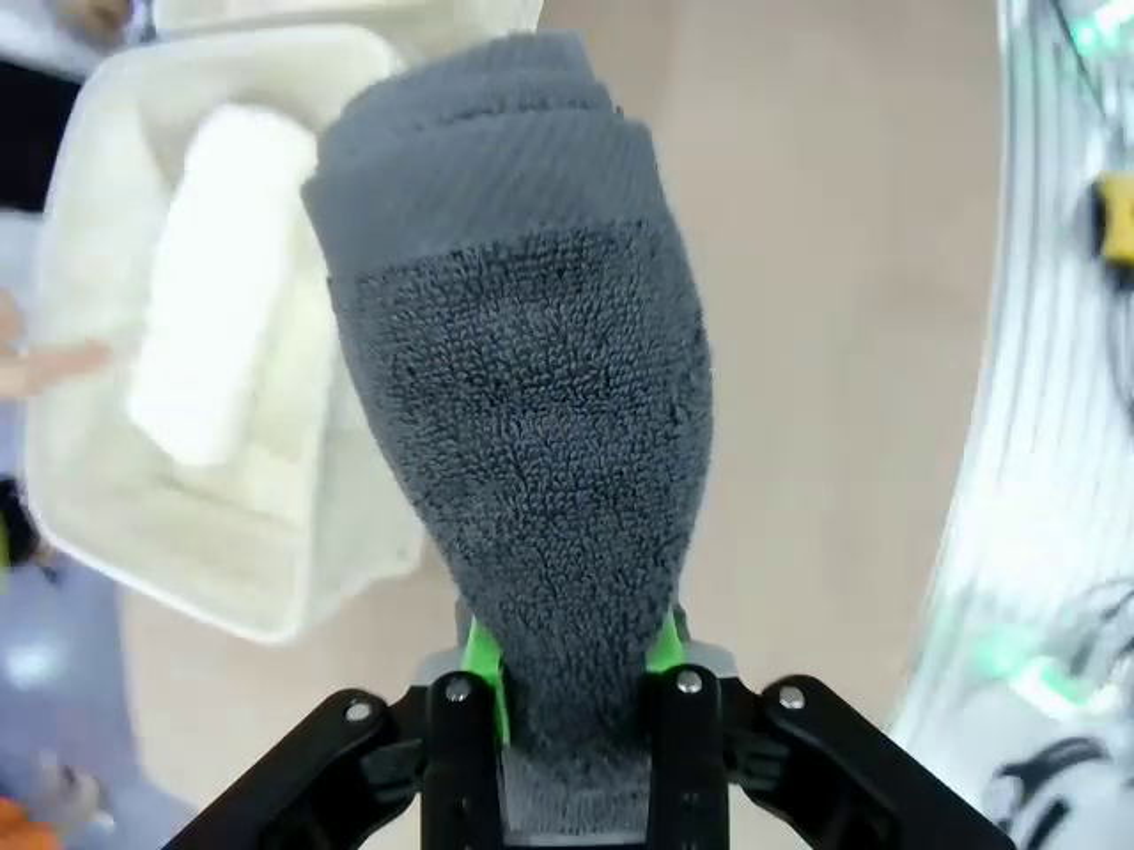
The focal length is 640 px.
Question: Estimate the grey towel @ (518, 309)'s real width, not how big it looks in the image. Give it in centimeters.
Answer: Approximately 5.7cm.

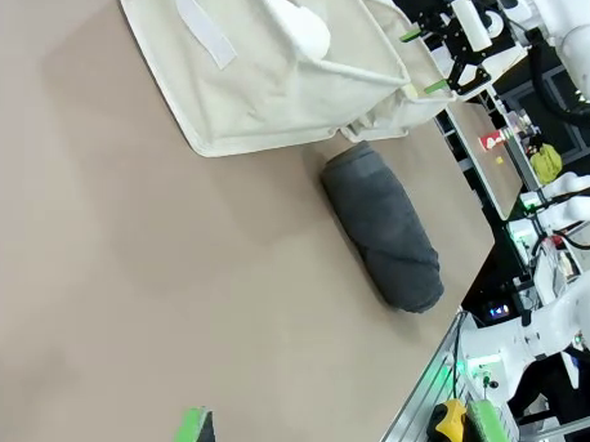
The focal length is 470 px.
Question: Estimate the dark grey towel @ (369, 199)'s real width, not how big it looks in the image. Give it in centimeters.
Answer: Approximately 8.1cm.

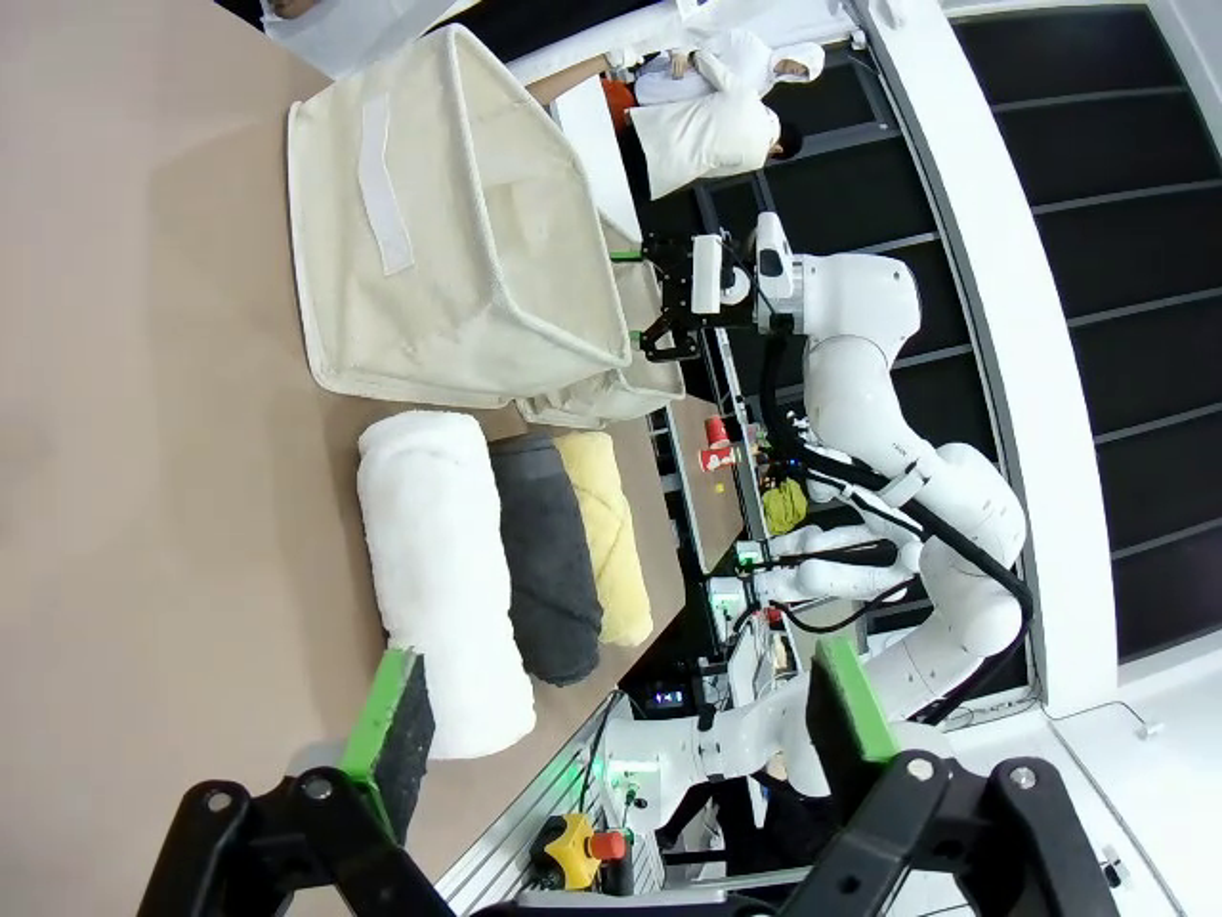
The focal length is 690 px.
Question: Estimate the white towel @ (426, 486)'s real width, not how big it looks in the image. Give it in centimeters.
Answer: Approximately 8.2cm.

